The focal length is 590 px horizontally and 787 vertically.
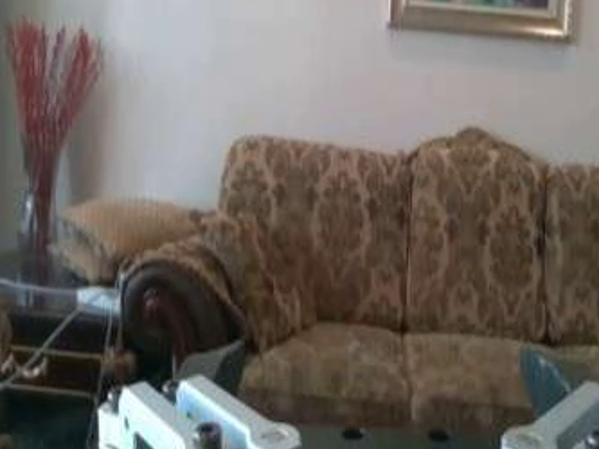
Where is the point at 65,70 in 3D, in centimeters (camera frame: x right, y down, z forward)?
(-101.5, -51.0, 262.8)

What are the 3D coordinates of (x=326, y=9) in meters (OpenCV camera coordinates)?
(0.121, -0.708, 2.520)

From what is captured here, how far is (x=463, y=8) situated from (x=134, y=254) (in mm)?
1538

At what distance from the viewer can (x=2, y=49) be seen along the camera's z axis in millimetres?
2727

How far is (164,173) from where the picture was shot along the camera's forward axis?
265.6 cm

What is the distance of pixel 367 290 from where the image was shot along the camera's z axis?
7.198 feet

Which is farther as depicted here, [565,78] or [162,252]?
[565,78]

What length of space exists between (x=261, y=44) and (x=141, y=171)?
68.5cm

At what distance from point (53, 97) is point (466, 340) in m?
1.866

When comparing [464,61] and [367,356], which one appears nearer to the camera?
[367,356]

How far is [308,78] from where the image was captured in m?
2.548

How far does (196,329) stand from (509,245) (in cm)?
118.2

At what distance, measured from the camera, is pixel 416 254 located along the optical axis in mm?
2208

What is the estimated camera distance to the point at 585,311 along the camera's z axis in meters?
2.083

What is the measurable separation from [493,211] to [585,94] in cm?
65.2

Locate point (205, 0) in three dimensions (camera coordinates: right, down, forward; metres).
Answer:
(-0.409, -0.747, 2.590)

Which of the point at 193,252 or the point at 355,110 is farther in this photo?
the point at 355,110

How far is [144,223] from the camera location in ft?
7.320

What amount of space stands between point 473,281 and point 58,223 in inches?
67.56

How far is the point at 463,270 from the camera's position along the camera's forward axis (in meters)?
2.173

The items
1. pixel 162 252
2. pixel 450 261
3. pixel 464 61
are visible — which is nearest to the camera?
pixel 162 252

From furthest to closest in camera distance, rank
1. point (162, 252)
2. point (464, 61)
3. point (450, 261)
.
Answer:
point (464, 61) → point (450, 261) → point (162, 252)

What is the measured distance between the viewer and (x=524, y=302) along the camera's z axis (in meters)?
2.132
